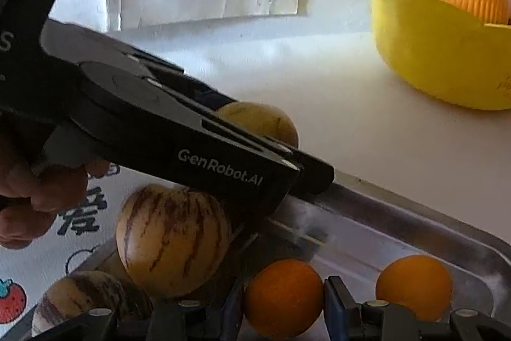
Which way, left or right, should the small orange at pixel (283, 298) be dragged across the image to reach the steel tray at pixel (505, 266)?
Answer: Right.
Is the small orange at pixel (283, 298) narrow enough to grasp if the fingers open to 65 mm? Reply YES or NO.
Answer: YES.
